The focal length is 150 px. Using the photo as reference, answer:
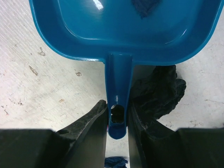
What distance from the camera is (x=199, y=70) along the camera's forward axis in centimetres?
13.2

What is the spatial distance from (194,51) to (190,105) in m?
0.076

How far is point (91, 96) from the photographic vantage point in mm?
163

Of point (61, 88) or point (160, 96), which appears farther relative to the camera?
point (61, 88)

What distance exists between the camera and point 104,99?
164 millimetres

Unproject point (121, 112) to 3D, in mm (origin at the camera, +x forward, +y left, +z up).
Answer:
(132, -8, -25)

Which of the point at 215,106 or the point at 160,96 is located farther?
the point at 215,106

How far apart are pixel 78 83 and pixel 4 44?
0.073m

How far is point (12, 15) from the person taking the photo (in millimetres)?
124

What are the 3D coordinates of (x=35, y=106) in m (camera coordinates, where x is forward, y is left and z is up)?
(0.182, 0.089, -0.027)

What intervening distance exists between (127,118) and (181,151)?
10.4 cm

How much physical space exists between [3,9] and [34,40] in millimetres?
30

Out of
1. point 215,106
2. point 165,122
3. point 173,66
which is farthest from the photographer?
point 165,122

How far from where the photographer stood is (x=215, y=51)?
0.120 metres

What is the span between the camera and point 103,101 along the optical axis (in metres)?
0.130

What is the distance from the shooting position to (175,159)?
3.0 cm

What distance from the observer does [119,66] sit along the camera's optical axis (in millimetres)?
117
